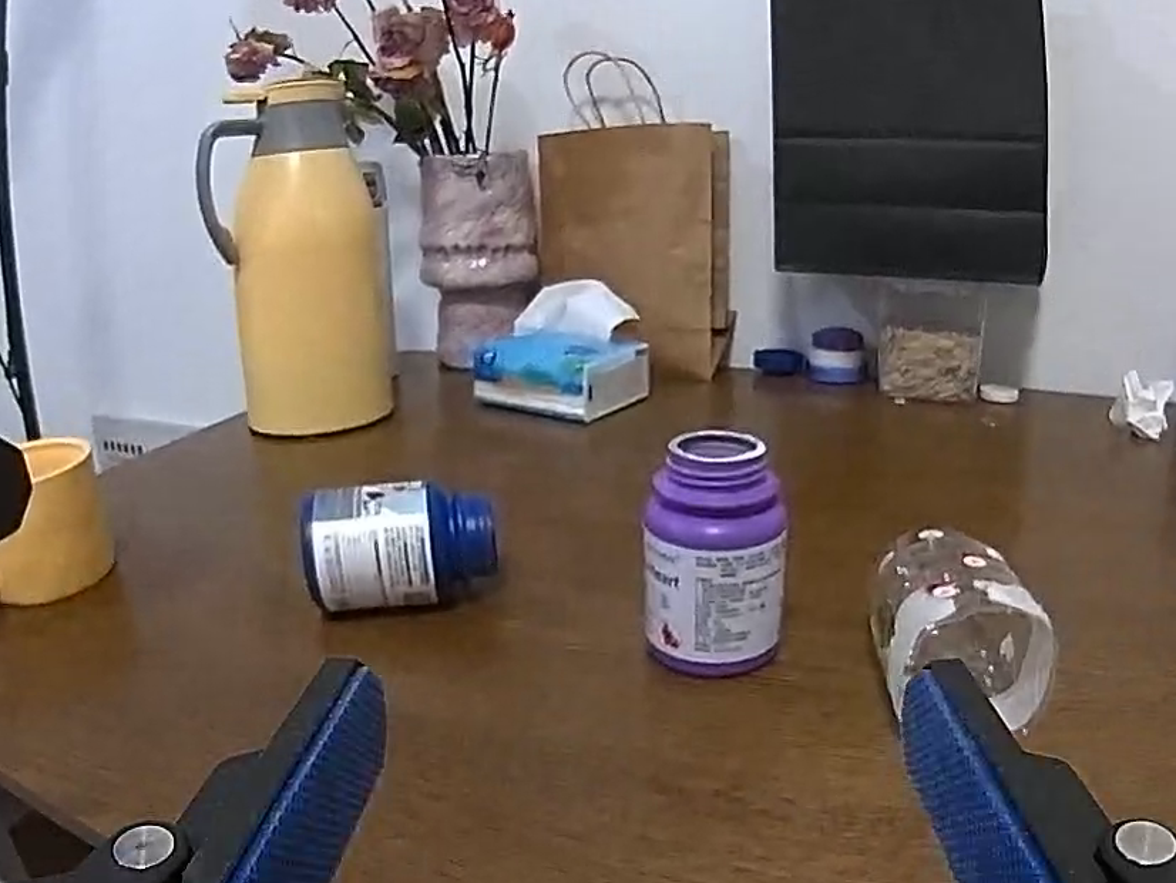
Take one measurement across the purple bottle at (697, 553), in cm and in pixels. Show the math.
Real span ≈ 6.0 cm
Edges: (645, 553), (785, 553)
Apparent span = 785 − 645 = 140 px
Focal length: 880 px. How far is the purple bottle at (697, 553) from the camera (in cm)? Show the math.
Distance from the camera = focal length × real span ÷ apparent span = 880 × 6.0 ÷ 140 = 37.7 cm
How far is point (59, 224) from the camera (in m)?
1.286
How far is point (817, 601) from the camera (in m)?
0.446
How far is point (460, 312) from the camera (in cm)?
94.1
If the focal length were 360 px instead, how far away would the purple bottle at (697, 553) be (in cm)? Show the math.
Distance from the camera = focal length × real span ÷ apparent span = 360 × 6.0 ÷ 140 = 15.4 cm
